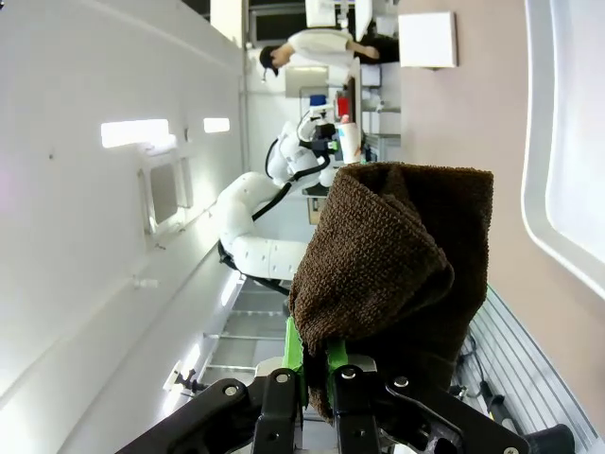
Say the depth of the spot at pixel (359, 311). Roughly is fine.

About 0.11 m

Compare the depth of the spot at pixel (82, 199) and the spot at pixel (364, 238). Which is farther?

The spot at pixel (82, 199)

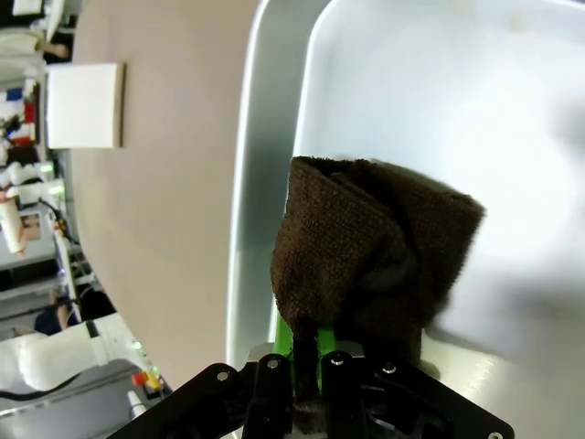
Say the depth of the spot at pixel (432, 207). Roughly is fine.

About 0.11 m

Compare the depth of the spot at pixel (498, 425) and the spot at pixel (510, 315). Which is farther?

The spot at pixel (510, 315)

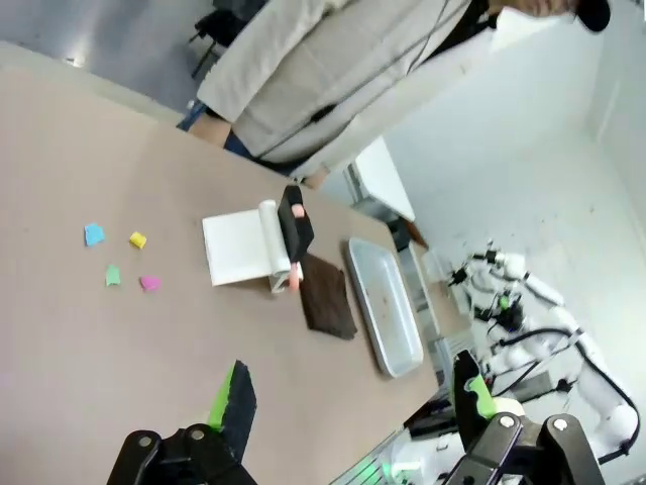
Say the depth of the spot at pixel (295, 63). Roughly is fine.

About 0.66 m

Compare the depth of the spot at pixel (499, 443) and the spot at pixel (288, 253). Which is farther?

The spot at pixel (288, 253)

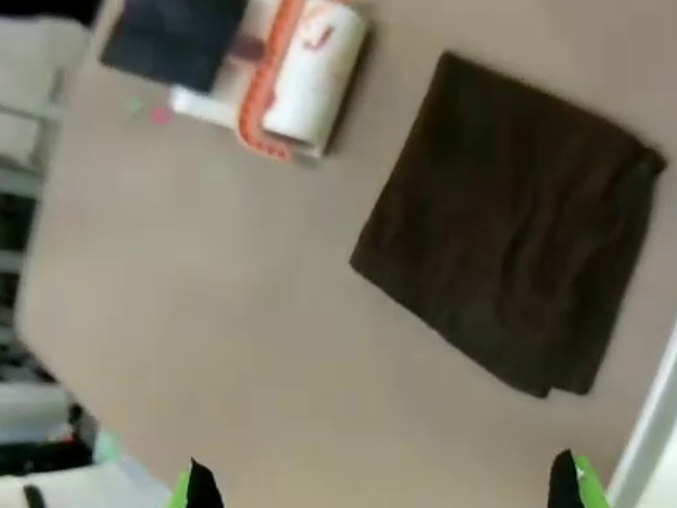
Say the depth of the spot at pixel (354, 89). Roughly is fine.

About 0.45 m

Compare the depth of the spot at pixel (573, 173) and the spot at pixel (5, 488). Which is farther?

The spot at pixel (5, 488)

